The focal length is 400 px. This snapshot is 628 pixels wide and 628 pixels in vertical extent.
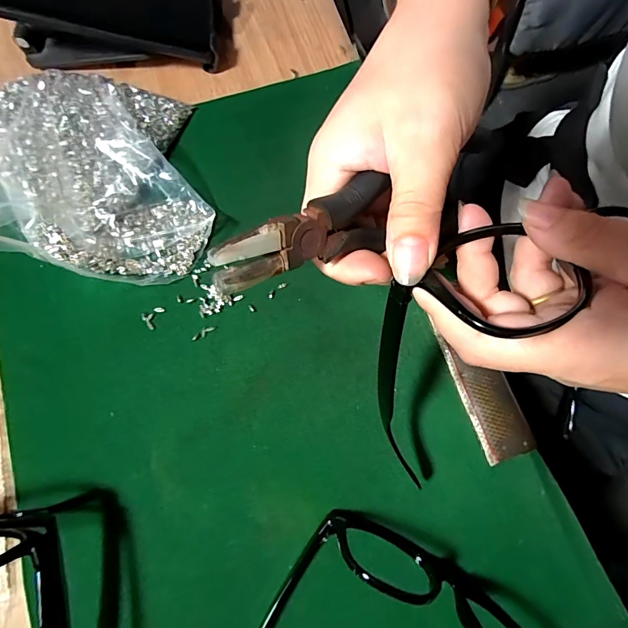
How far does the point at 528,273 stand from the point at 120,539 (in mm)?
273

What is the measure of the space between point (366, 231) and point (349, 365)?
0.127 metres

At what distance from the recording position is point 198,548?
0.247 meters

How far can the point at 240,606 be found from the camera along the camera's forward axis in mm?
239

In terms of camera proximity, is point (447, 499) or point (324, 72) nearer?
point (447, 499)

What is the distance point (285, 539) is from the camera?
246 millimetres

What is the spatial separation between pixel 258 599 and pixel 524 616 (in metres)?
0.155

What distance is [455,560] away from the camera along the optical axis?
0.239 m

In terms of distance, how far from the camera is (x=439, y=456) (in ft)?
0.840

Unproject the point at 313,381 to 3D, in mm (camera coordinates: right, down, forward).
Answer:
(0, 44, 268)

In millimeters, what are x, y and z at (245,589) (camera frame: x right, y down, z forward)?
(-40, 162, 241)

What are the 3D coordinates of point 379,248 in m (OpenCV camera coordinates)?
(0.028, -0.028, 0.170)

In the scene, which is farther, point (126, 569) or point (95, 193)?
point (95, 193)

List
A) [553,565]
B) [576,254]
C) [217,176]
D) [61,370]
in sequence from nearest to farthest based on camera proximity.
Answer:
[576,254] < [553,565] < [61,370] < [217,176]

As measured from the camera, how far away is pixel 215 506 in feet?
0.828

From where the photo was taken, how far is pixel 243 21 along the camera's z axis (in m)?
0.336

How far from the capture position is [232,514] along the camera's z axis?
0.251 m

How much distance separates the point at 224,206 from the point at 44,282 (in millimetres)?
137

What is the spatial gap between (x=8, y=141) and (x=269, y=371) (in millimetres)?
234

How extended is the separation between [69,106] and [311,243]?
244 millimetres

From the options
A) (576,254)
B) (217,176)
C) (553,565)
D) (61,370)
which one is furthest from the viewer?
(217,176)

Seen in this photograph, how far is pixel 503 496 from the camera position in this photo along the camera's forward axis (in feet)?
0.818

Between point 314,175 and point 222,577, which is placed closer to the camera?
point 314,175
